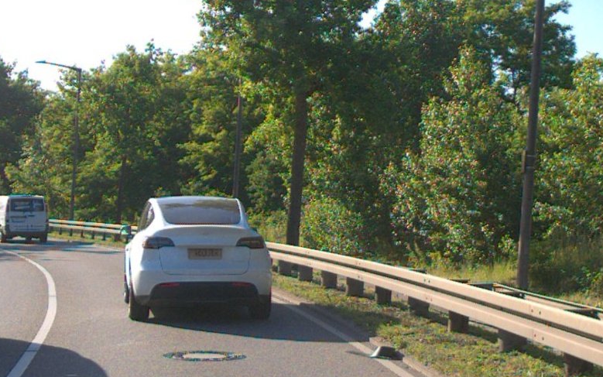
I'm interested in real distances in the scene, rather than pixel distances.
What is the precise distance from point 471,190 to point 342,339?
19.0 m

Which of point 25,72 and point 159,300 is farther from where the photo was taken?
point 25,72

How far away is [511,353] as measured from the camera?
38.6ft

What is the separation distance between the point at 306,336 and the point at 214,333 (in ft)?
3.99

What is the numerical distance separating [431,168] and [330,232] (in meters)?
7.21

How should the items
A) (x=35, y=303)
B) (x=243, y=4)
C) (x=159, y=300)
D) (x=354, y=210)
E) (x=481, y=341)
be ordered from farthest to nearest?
(x=354, y=210) → (x=243, y=4) → (x=35, y=303) → (x=159, y=300) → (x=481, y=341)

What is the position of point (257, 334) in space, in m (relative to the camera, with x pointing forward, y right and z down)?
(15.04, -0.53, 1.67)

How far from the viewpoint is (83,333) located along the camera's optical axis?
14.9 metres

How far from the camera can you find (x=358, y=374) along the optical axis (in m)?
11.4

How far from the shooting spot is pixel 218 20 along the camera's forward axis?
2785cm

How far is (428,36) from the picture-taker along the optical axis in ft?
127

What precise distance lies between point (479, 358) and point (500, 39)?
47281mm

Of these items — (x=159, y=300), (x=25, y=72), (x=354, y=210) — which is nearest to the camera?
(x=159, y=300)

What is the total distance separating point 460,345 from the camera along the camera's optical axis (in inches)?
501

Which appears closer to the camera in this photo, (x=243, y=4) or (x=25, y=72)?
(x=243, y=4)

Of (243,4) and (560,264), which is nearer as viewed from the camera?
(560,264)

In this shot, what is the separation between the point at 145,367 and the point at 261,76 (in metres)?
15.0

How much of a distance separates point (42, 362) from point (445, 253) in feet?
80.5

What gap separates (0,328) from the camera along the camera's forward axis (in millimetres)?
15484

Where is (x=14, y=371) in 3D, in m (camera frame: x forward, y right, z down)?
(11.34, -2.62, 1.60)

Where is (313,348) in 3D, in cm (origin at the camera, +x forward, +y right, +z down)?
(1338, 12, 164)

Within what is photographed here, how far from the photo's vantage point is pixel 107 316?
17.4 metres

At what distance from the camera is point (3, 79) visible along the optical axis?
7091 cm
